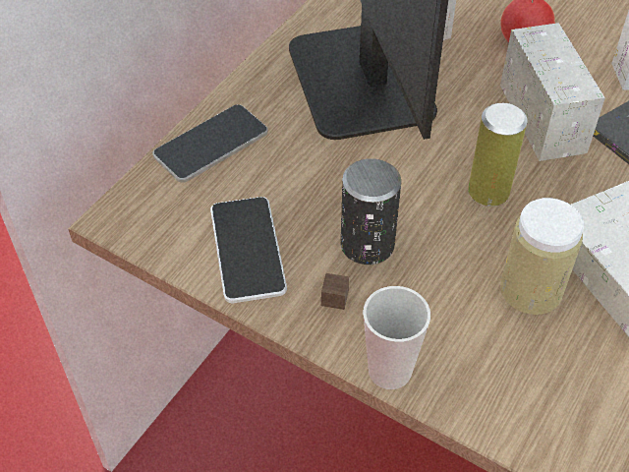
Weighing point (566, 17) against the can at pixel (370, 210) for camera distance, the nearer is the can at pixel (370, 210).
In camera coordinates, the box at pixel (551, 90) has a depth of 1.155 meters.
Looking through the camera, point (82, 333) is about 1.474 meters away.
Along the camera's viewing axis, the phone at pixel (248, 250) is 1.111 meters out.
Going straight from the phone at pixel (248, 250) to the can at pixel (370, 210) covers 0.172 meters.
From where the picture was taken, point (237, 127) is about 1.245 meters away.
